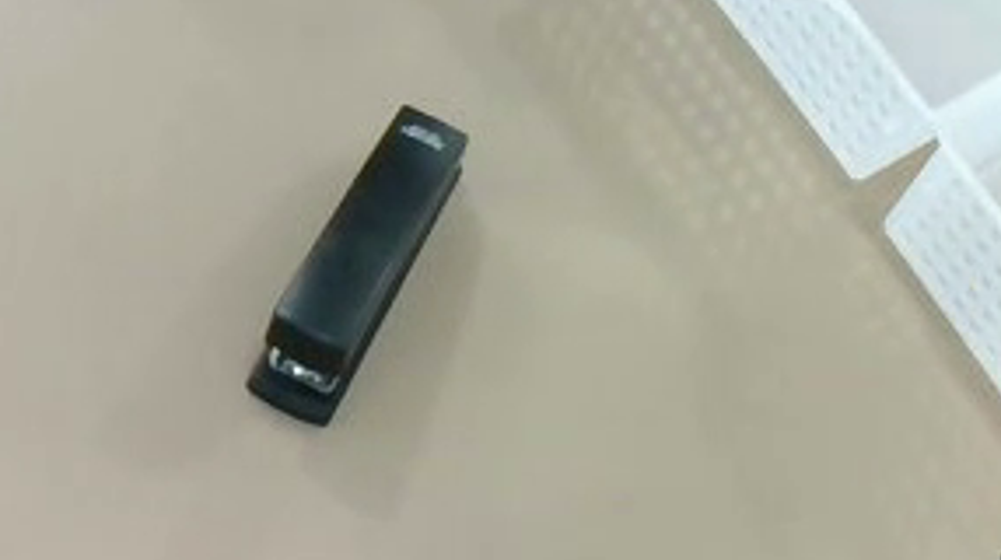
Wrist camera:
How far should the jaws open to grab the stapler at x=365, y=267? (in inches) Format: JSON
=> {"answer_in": 1.2}
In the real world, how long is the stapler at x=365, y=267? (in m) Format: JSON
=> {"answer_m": 0.119}
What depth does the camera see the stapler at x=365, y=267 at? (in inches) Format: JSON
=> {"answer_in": 16.5}
